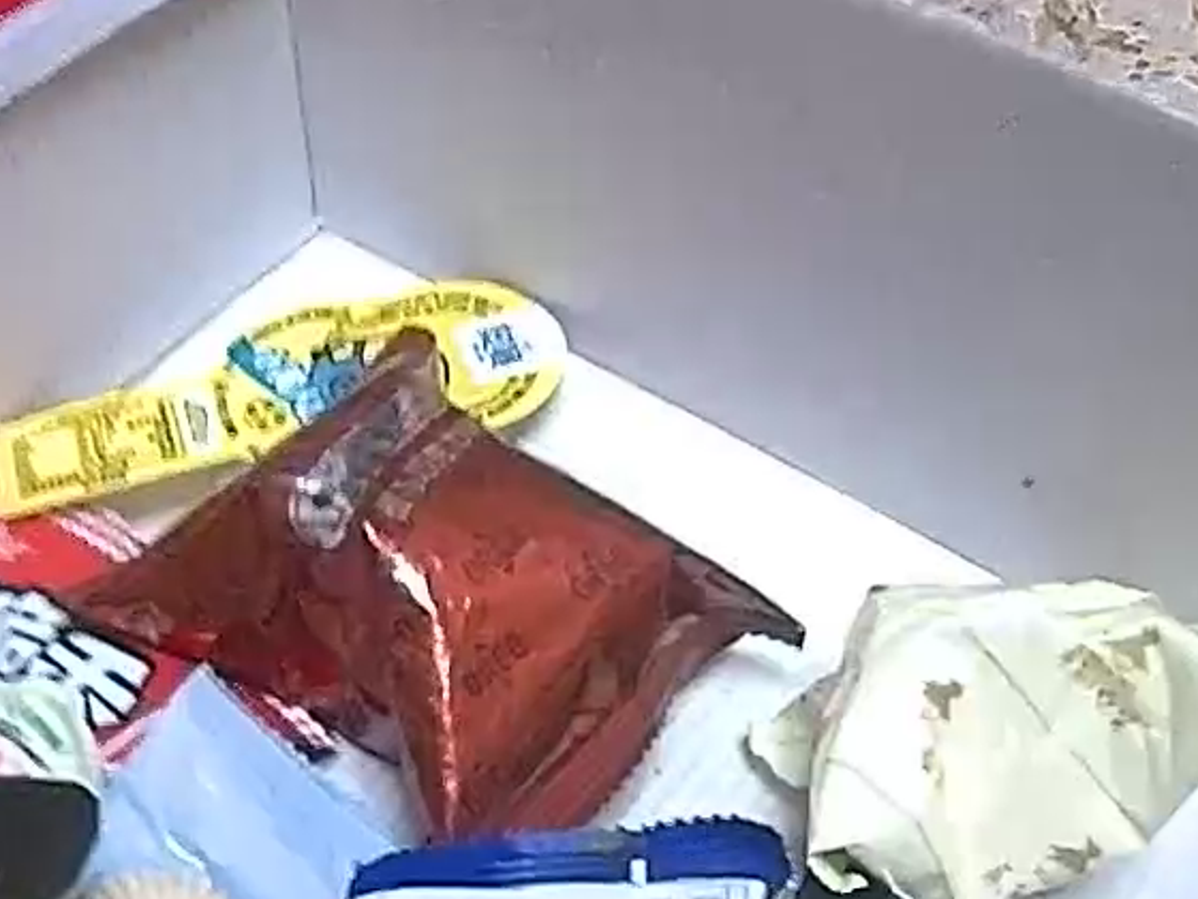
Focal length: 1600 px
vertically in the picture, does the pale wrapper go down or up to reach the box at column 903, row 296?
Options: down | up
up
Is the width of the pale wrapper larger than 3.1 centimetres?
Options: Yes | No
Yes
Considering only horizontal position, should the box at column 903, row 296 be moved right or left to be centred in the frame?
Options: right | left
left
